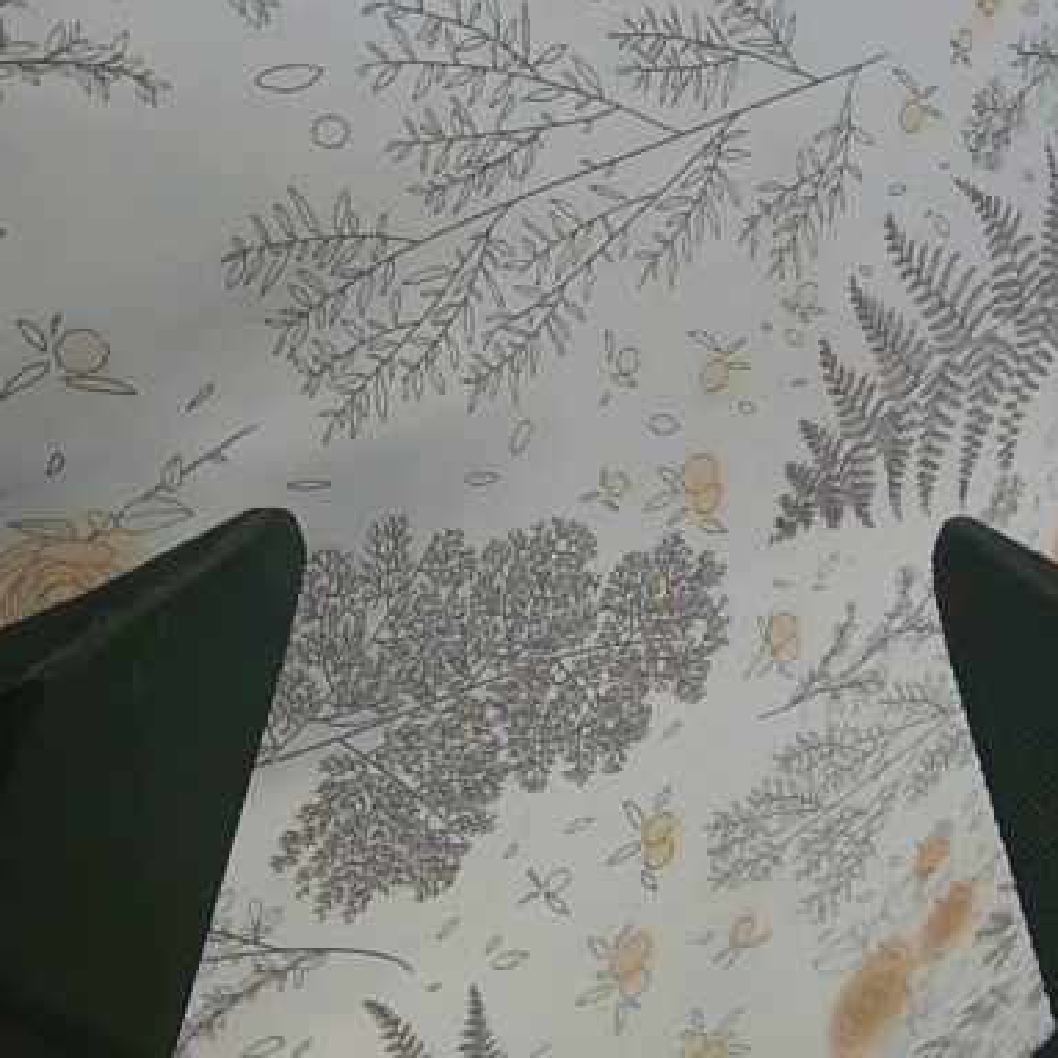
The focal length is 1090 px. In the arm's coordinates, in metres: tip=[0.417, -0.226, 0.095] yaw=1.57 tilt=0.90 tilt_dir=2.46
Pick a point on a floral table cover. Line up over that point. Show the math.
Floral table cover: at (620, 172)
Where the gripper would land: (371, 432)
Offset right in the picture ~ 0.057 m
Offset up in the picture ~ 0.047 m
Picture right, in the arm's axes = (cos(yaw), sin(yaw)) = (cos(1.57), sin(1.57)) = (0.001, 1.000)
Picture up, in the arm's axes = (-sin(yaw), cos(yaw)) = (-1.000, 0.001)
Move = offset right * picture right + offset up * picture up = 0.057 * (0.001, 1.000) + 0.047 * (-1.000, 0.001) = (-0.047, 0.057) m
New position = tip + move = (0.417, -0.226) + (-0.047, 0.057) = (0.370, -0.169) m
Length of the move = sqrt((-0.047)**2 + 0.057**2) = 0.074 m
Lined up before the move (within 0.02 m)? 0.074 >= 0.02, so no
